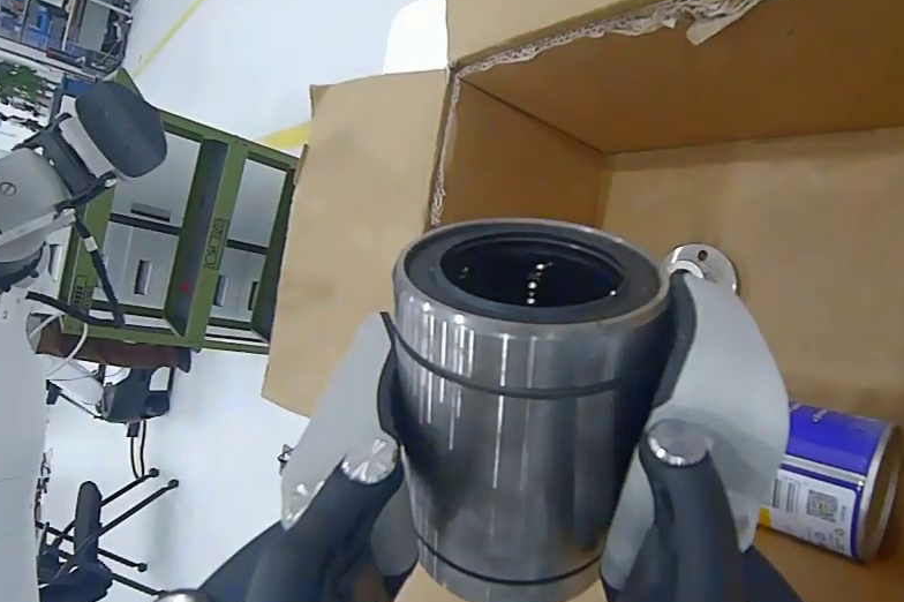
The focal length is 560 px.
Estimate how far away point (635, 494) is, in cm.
8.4
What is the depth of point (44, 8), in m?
4.173
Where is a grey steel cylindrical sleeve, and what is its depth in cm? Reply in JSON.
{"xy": [522, 412], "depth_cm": 9.0}
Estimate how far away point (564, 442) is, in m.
0.093
